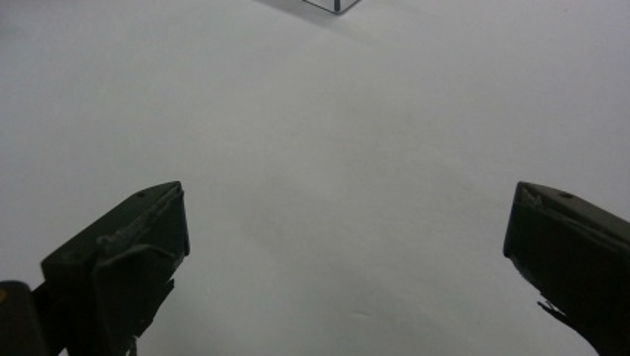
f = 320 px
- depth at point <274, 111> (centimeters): 23
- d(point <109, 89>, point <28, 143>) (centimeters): 7
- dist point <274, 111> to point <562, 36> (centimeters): 22
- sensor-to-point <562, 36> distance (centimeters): 24
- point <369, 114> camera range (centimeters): 22
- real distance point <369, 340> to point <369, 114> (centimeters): 14
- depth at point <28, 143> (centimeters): 24
